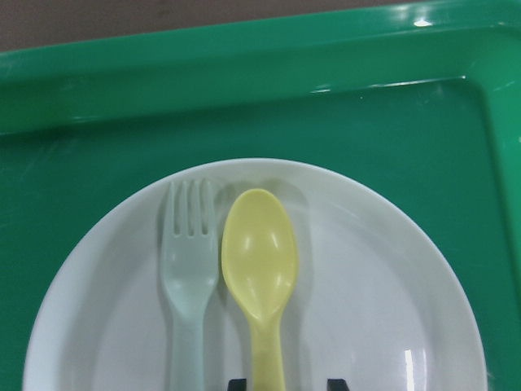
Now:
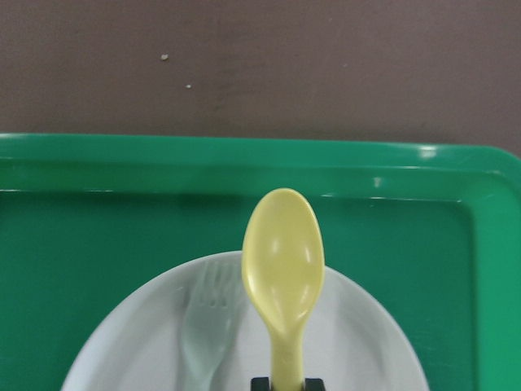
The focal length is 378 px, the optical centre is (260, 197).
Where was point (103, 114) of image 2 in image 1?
[90, 35]
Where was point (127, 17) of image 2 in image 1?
out of view
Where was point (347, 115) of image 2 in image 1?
out of view
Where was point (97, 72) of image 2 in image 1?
out of view
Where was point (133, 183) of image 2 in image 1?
[141, 100]
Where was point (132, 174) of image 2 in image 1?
[137, 86]
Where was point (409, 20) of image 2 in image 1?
out of view
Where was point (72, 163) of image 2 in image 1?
[63, 81]
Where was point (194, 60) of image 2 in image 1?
out of view
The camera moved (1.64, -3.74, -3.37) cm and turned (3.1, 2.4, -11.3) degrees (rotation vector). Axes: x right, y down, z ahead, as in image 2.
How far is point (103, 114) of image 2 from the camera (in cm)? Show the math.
Match in image 1: (90, 35)
Lens distortion: small
Corrected for the turn = (90, 35) rotated by (-3.1, -2.4, 11.3) degrees = (108, 25)
Shift in y = 25 - 114 = -89 px
Pixels from centre = 25 - 197 = -172 px
Depth = (focal length * move down - pixels from centre * move ahead) / shift = (378 * (-3.74) - (-172) * (-3.37)) / (-89) = (-1413.72 - 579.64) / (-89) = -1993.36 / (-89) = 22.4 cm
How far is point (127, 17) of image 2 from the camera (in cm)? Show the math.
Match in image 1: out of view, so can't triangulate
Depth ≈ 22.7 cm
